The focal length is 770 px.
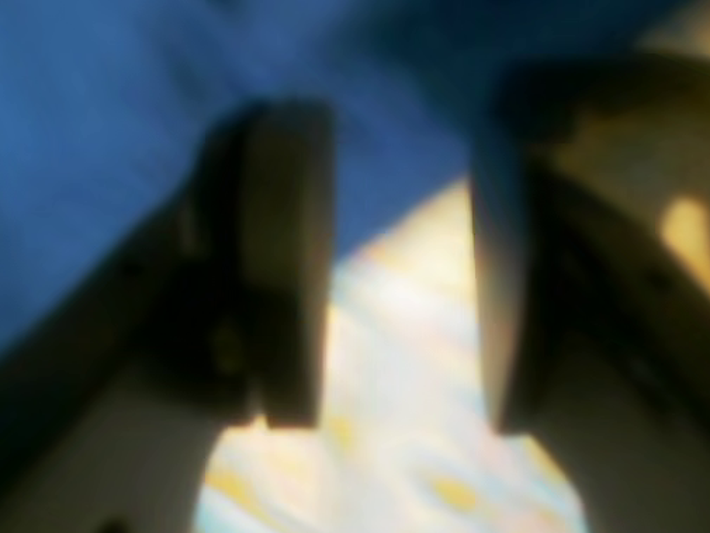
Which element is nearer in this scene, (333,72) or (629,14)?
(629,14)

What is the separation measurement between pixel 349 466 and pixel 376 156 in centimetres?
8.1

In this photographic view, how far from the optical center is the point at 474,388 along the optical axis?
18.0 cm

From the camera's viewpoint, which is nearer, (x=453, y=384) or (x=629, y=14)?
(x=629, y=14)

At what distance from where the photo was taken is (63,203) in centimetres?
24.5

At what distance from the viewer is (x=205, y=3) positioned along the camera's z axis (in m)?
0.20

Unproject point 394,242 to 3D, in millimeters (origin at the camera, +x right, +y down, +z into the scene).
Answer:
(10, -6, 184)

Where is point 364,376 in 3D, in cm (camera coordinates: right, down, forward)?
(0.3, 2.7, 19.7)

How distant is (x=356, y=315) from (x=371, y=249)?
0.71 inches

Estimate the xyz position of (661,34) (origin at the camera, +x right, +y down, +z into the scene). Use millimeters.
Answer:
(59, -44, 142)

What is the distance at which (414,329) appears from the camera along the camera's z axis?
0.613ft

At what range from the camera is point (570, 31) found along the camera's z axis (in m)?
0.15

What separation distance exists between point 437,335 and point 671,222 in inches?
2.36

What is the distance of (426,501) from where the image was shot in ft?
0.64

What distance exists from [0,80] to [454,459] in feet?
0.61

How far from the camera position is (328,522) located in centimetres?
21.4

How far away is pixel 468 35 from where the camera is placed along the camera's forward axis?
16.2 centimetres

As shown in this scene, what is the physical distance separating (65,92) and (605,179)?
0.542ft

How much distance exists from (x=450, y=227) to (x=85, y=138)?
0.403 feet

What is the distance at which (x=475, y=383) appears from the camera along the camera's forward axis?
0.590 ft
